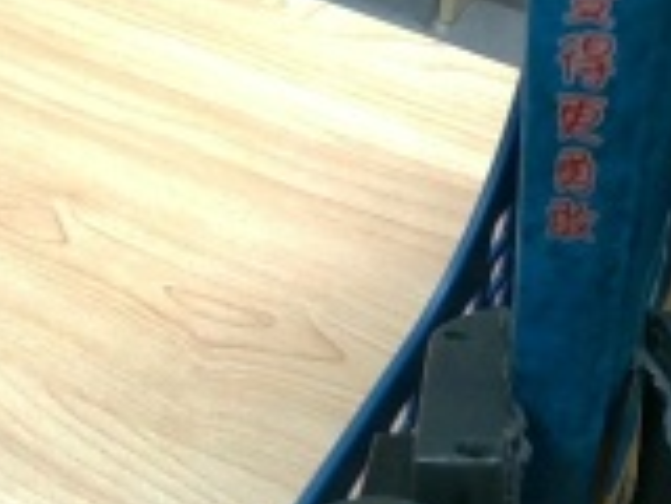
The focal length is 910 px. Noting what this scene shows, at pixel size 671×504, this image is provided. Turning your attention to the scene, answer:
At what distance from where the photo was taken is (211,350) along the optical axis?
0.281 metres

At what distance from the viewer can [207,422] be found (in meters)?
0.262

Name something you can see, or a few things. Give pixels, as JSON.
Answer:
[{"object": "thin blue book", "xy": [601, 140]}]

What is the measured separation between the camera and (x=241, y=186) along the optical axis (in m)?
0.336

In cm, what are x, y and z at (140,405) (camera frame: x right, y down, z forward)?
(-5.3, 4.3, 26.6)

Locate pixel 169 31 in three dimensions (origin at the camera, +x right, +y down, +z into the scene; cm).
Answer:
(-6.6, -9.1, 40.6)

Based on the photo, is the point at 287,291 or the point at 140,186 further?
the point at 140,186

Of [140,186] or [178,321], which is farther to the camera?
[140,186]

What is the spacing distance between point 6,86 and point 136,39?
56 millimetres

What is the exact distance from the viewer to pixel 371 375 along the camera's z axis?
275 mm

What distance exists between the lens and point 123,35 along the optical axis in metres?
0.402

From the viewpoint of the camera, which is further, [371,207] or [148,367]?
[371,207]

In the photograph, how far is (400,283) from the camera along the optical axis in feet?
0.998

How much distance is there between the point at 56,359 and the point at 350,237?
0.101 metres

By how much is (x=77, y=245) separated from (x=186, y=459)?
0.091 meters

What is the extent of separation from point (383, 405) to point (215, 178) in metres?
0.193

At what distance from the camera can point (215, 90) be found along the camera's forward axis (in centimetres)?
37.8

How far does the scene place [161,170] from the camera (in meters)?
0.341
